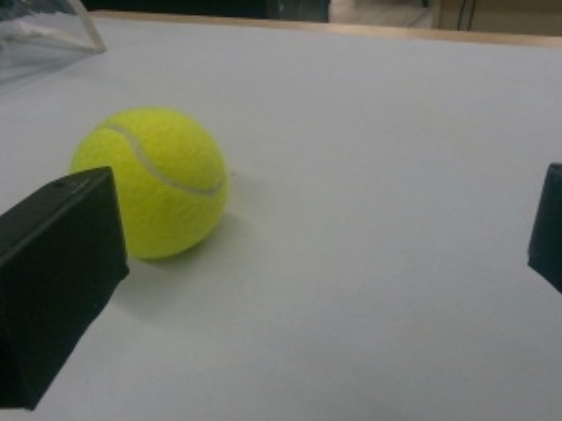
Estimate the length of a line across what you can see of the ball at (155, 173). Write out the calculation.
Real span: about 6.2 cm
Opposite edges: (114, 116), (202, 238)
Span in the image = sqrt((202 - 114)^2 + (238 - 116)^2) = 150 px
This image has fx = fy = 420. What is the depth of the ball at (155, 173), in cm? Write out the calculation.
Depth = focal length * real span / span in the image = 420 * 6.2 / 150 = 17.4 cm
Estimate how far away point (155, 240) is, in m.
0.170
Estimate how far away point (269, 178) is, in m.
0.241
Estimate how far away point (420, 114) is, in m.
0.287
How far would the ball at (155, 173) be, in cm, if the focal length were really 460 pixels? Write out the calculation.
Depth = focal length * real span / span in the image = 460 * 6.2 / 150 = 19.0 cm
